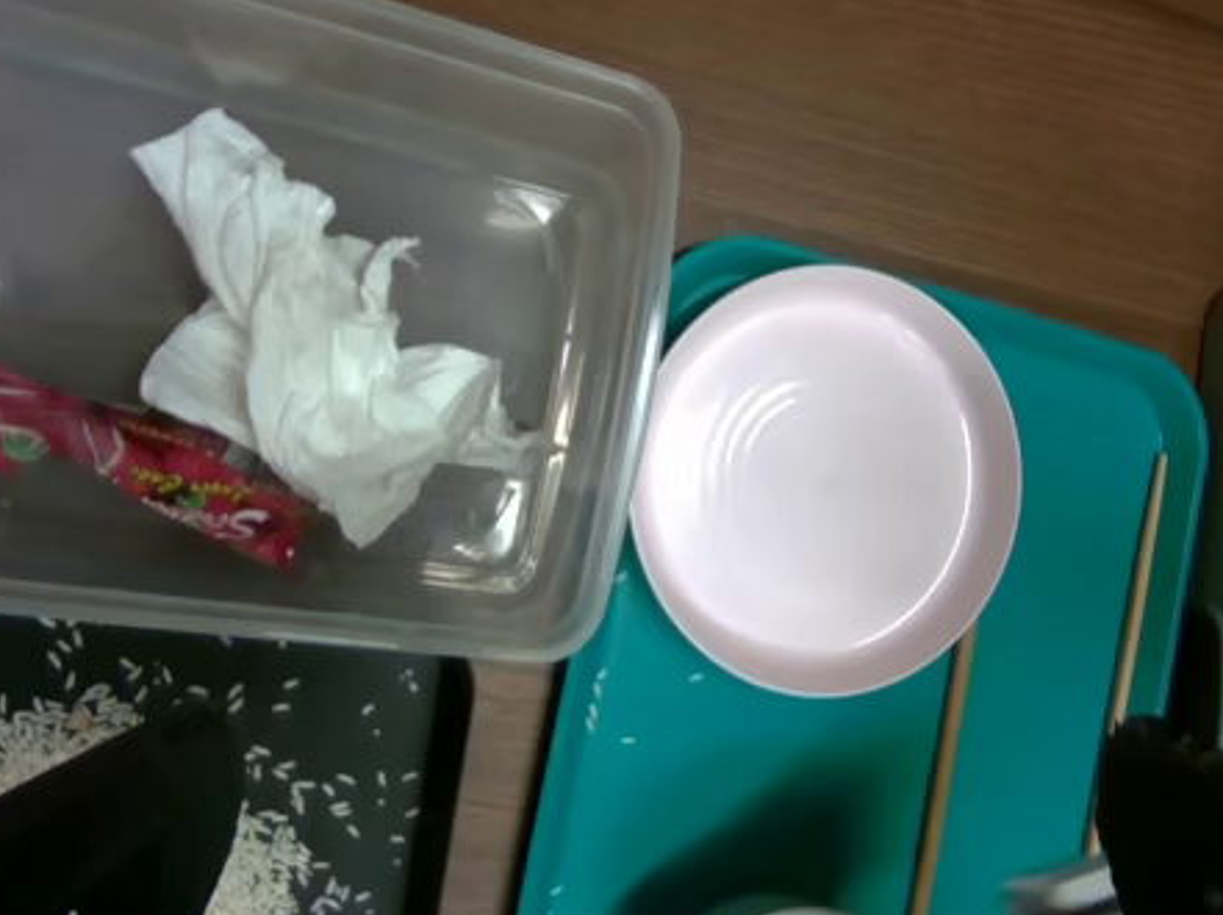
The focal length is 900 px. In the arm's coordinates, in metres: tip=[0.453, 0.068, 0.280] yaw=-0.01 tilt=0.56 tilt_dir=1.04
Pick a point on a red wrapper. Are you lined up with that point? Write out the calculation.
Red wrapper: pixel (15, 420)
Where the gripper would land: (466, 530)
Gap right in the picture: about -0.151 m
Gap up in the picture: about 0.040 m
Picture right, in the arm's axes = (cos(yaw), sin(yaw)) = (cos(-0.01), sin(-0.01)) = (1.000, -0.010)
Picture up, in the arm's axes = (-sin(yaw), cos(yaw)) = (0.010, 1.000)
Move = gap right * picture right + gap up * picture up = -0.151 * (1.000, -0.010) + 0.040 * (0.010, 1.000) = (-0.151, 0.042) m
Target = tip + move = (0.453, 0.068) + (-0.151, 0.042) = (0.302, 0.110) m
Distance to move = sqrt((-0.151)^2 + 0.042^2) = 0.157 m
Lined up (within 0.02 m)? 0.157 >= 0.02, so no
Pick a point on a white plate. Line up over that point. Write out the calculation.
White plate: pixel (827, 494)
Where the gripper would land: (466, 530)
Gap right in the picture: about 0.159 m
Gap up in the picture: about 0.015 m
Picture right, in the arm's axes = (cos(yaw), sin(yaw)) = (cos(-0.01), sin(-0.01)) = (1.000, -0.010)
Picture up, in the arm's axes = (-sin(yaw), cos(yaw)) = (0.010, 1.000)
Move = gap right * picture right + gap up * picture up = 0.159 * (1.000, -0.010) + 0.015 * (0.010, 1.000) = (0.159, 0.013) m
Target = tip + move = (0.453, 0.068) + (0.159, 0.013) = (0.612, 0.081) m
Distance to move = sqrt(0.159^2 + 0.013^2) = 0.160 m
Lined up before moving (within 0.02 m)? 0.160 >= 0.02, so no
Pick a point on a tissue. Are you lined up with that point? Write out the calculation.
Tissue: pixel (287, 370)
Where the gripper would land: (466, 530)
Gap right in the picture: about -0.064 m
Gap up in the picture: about 0.058 m
Picture right, in the arm's axes = (cos(yaw), sin(yaw)) = (cos(-0.01), sin(-0.01)) = (1.000, -0.010)
Picture up, in the arm's axes = (-sin(yaw), cos(yaw)) = (0.010, 1.000)
Move = gap right * picture right + gap up * picture up = -0.064 * (1.000, -0.010) + 0.058 * (0.010, 1.000) = (-0.063, 0.059) m
Target = tip + move = (0.453, 0.068) + (-0.063, 0.059) = (0.390, 0.127) m
Distance to move = sqrt((-0.063)^2 + 0.059^2) = 0.086 m
Lined up (within 0.02 m)? 0.086 >= 0.02, so no
